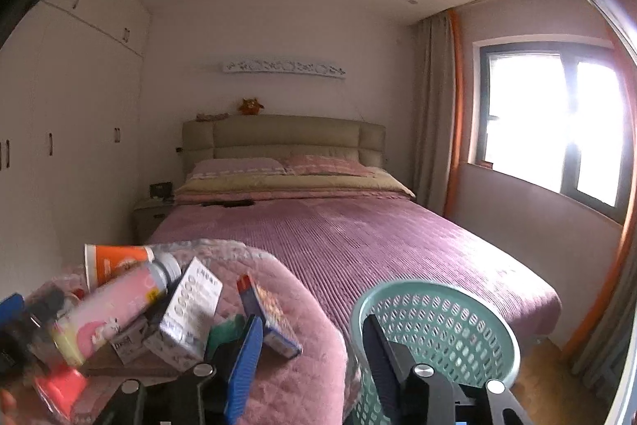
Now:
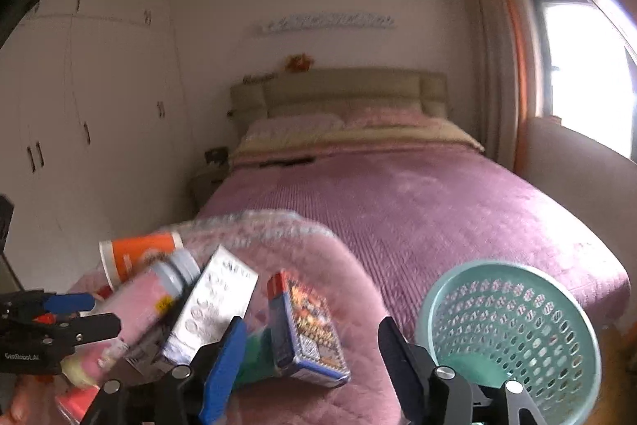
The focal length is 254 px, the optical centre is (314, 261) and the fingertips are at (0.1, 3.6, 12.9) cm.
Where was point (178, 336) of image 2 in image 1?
[170, 317]
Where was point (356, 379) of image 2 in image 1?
[307, 353]
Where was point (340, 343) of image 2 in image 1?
[293, 329]
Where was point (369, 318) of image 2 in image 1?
[312, 314]
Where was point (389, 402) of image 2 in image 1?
[334, 368]
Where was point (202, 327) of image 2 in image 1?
[187, 314]
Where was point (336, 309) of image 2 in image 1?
[286, 309]
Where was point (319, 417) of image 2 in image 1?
[283, 380]
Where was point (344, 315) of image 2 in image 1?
[293, 312]
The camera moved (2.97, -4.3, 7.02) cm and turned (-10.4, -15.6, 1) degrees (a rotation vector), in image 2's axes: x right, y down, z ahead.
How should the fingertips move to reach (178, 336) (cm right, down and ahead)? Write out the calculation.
Same point in image 1: (170, 317)
Lens distortion: significant, but it mostly cancels in the depth
With the camera's turn undone = (170, 317) rotated by (10.4, 15.6, -1) degrees = (254, 268)
Disparity in x = 254 - 178 = 76 px
Pixels from centre = 254 - 314 = -60 px
Depth = (focal length · move right - pixels from centre · move ahead) / disparity = (254 · 2.97 - (-60) · 7.02) / 76 = (754.38 - (-421.2)) / 76 = 1175.58 / 76 = 15.5 cm
Right of the camera ≈ -9.6 cm
Down from the camera ≈ 5.3 cm
From the fingertips = (right, down, depth) - fingertips = (-9.6, 5.3, 15.5) - (0.1, 3.6, 12.9) = (-9.7, 1.7, 2.6) cm
Would the fingertips close on that exact spot? no
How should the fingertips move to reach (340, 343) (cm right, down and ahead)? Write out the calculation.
Same point in image 1: (293, 329)
Lens distortion: small
With the camera's turn undone = (293, 329) rotated by (10.4, 15.6, -1) degrees = (363, 282)
Disparity in y = 282 - 343 = -61 px
Pixels from centre = 282 - 261 = 21 px
Depth = (focal length · move down - pixels from centre · move ahead) / disparity = (254 · (-4.3) - 21 · 7.02) / (-61) = (-1092.2 - 147.42) / (-61) = -1239.62 / (-61) = 20.3 cm
Right of the camera ≈ 2.2 cm
Down from the camera ≈ 6.8 cm
From the fingertips = (right, down, depth) - fingertips = (2.2, 6.8, 20.3) - (0.1, 3.6, 12.9) = (2.1, 3.2, 7.4) cm
Would the fingertips close on that exact spot? no
